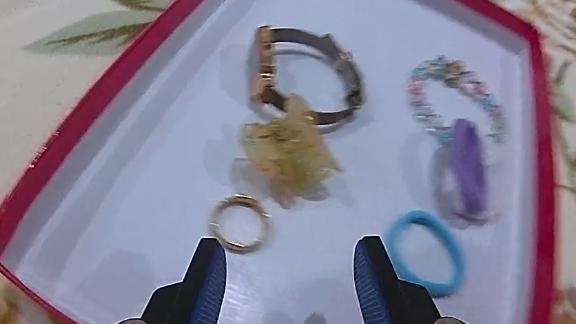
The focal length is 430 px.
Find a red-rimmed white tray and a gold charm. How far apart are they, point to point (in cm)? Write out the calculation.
Red-rimmed white tray: pixel (104, 218), depth: about 16.0 cm
Gold charm: pixel (288, 149), depth: about 16.9 cm
Gap in the image plane: about 8.0 cm
Depth gap = 16.9 - 16.0 = 0.9 cm
Straight-line distance = sqrt(gap in the image plane^2 + depth gap^2) = sqrt(8.0^2 + 0.9^2) = 8.1 cm
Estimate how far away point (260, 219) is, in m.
0.17
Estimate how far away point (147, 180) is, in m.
0.17
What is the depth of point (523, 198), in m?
0.21
